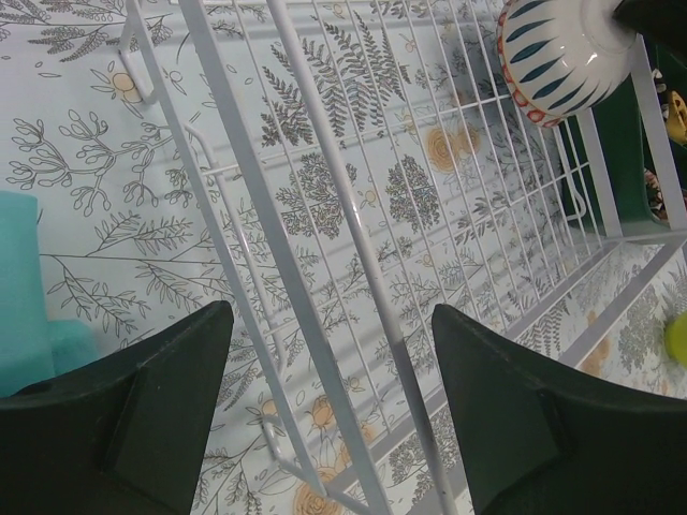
> Which side edge of the image, right or left, would the teal cloth at (72, 340) reach first if pushed sideways along the shortest route out?
left
> Say the teal cloth at (72, 340) is blown leftward. Does it drift toward the middle or the edge of the image?
the edge
